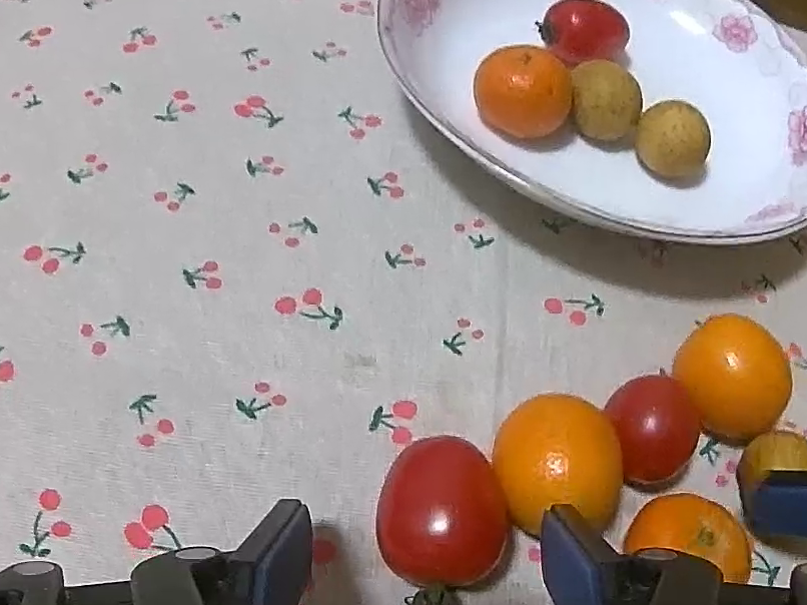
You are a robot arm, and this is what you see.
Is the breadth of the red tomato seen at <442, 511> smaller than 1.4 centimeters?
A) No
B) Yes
A
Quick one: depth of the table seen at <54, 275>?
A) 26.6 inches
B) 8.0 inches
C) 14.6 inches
B
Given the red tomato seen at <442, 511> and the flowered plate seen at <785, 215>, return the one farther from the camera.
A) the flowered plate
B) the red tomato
A
